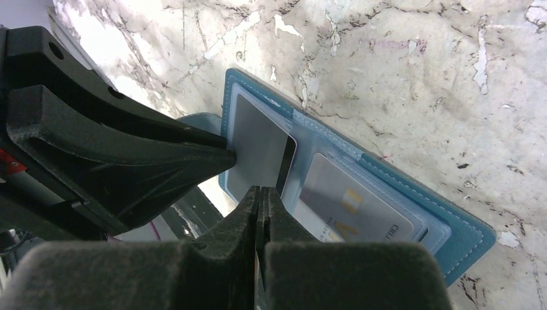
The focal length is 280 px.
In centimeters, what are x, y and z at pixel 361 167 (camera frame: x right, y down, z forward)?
(4.0, 0.5, 12.9)

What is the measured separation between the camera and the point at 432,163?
0.110m

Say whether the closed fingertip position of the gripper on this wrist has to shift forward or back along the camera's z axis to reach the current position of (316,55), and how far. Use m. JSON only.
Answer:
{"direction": "back", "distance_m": 0.018}

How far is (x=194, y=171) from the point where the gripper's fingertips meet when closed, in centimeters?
5.3

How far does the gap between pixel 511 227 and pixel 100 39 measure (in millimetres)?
426

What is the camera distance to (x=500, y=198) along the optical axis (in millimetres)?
97

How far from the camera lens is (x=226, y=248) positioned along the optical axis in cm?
7.1

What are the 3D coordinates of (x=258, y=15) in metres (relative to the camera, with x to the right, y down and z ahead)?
(-0.009, -0.076, 0.149)

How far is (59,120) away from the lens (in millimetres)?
101

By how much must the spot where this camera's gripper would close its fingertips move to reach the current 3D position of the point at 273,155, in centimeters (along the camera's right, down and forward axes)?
(0.6, -1.9, 1.7)

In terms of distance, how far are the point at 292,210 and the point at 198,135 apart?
0.076 meters

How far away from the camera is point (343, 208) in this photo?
0.138 metres

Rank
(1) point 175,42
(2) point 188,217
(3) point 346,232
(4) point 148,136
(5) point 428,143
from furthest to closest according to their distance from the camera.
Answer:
(2) point 188,217, (1) point 175,42, (4) point 148,136, (3) point 346,232, (5) point 428,143

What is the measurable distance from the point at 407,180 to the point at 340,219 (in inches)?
1.57

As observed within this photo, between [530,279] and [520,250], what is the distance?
0.038ft

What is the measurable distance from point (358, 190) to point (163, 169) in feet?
0.353

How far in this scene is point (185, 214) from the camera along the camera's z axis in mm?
321

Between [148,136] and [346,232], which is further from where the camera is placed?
[148,136]

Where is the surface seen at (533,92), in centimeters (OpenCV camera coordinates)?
(7.7, -1.9, 8.2)

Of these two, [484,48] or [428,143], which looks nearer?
[484,48]

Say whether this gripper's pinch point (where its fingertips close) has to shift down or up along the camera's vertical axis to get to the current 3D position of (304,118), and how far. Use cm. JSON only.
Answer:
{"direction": "up", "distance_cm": 3.8}

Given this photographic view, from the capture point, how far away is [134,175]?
0.153 metres

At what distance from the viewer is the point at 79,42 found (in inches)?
16.58

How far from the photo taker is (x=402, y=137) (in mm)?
115

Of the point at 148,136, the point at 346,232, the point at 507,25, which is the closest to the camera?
the point at 507,25

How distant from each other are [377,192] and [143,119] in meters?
0.126

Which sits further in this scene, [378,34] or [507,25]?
[378,34]
